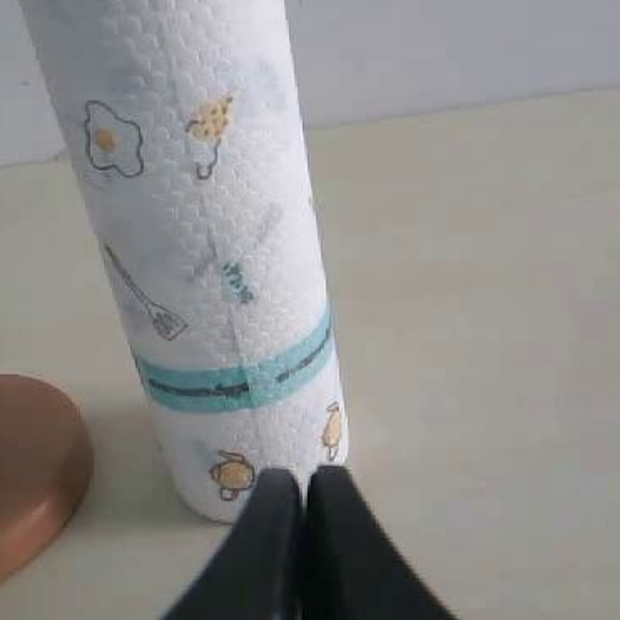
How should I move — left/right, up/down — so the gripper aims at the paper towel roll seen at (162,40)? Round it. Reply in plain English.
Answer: Needs 4 cm to the left and 6 cm up to point at the paper towel roll.
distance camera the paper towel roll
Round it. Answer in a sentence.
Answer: It's roughly 24 cm from the lens.
